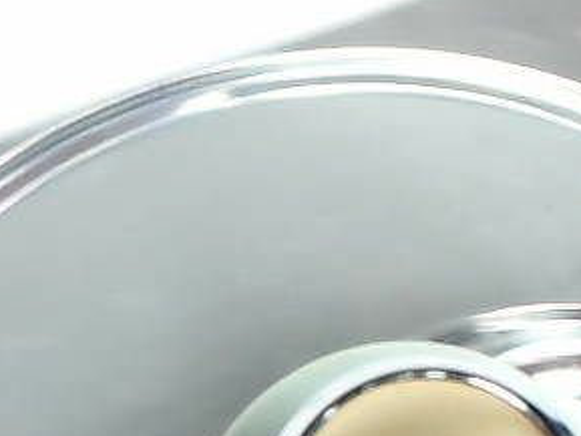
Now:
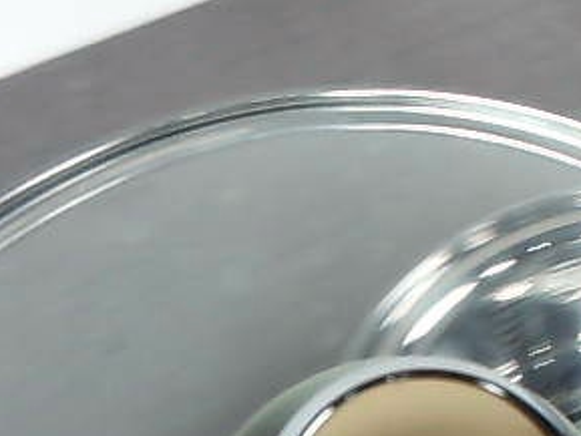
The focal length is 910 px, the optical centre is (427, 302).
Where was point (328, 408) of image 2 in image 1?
moved
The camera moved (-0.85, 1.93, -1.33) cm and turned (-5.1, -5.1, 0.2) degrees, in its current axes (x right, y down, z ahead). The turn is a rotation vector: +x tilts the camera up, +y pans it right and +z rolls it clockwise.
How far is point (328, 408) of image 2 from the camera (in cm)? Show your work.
Same point in image 1: it moved, so can't triangulate
Depth by eye ≈ 11.5 cm
